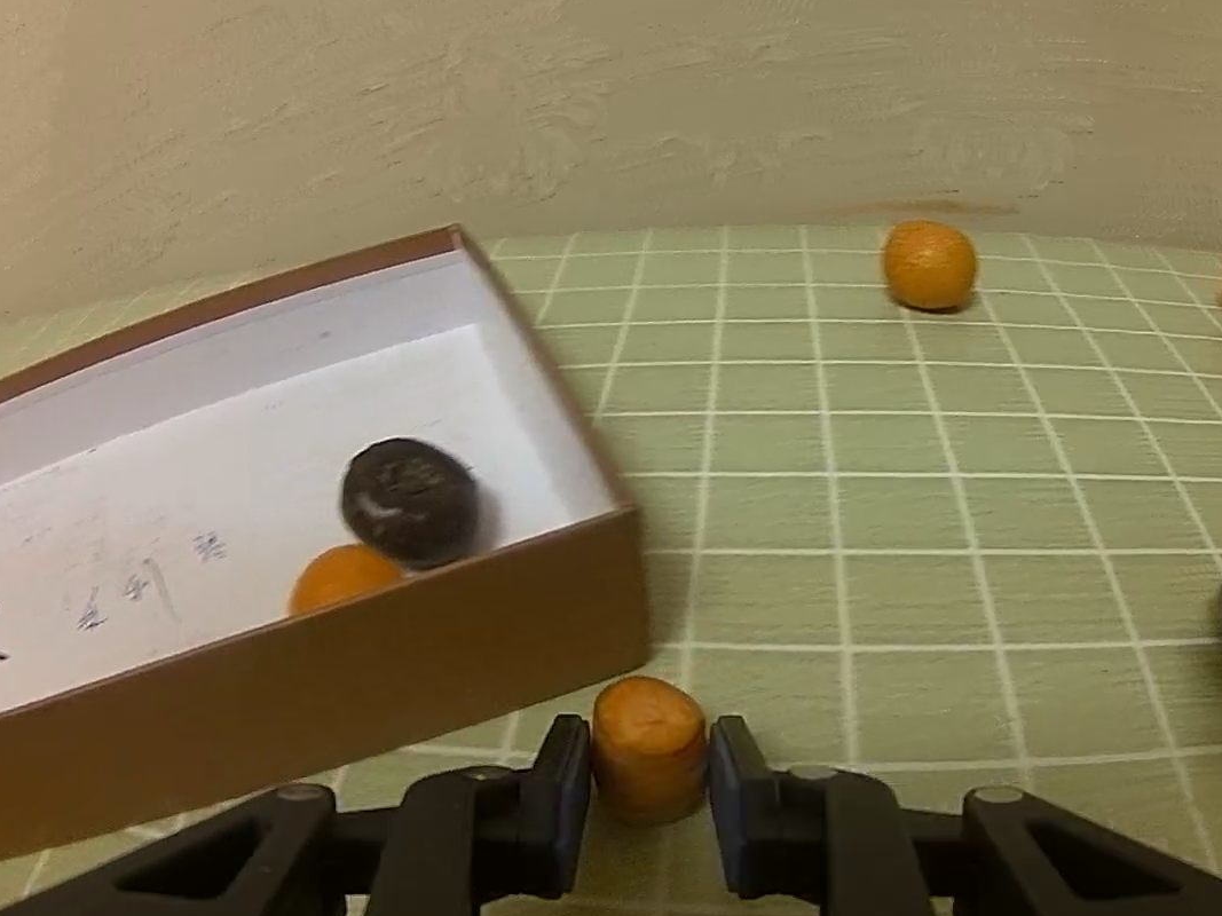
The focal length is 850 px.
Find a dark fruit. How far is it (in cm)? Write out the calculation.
Location: (409, 498)
Edge pixels: (348, 466), (474, 537)
Apparent size = √((474 - 348)² + (537 - 466)²) = 145 px
Actual size ≈ 3.9 cm
Depth = focal length · actual size / apparent size = 850 · 3.9 / 145 = 22.9 cm
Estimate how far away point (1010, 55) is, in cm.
35.6
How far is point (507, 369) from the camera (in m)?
0.28
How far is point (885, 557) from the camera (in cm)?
22.1
